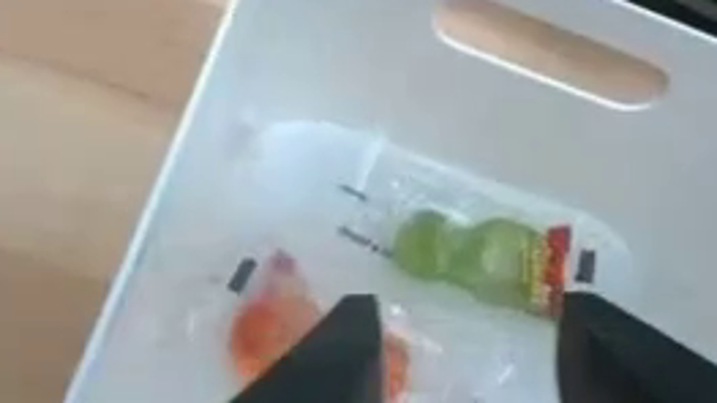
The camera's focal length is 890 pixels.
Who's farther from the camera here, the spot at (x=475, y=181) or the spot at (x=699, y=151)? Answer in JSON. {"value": "spot at (x=475, y=181)"}
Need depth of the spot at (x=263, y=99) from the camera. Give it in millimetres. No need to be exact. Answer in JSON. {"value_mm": 236}
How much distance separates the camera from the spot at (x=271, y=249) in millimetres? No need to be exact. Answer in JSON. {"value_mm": 228}
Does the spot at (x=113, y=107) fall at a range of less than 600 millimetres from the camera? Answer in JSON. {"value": true}
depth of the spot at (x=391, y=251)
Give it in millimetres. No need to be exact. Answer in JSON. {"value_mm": 235}
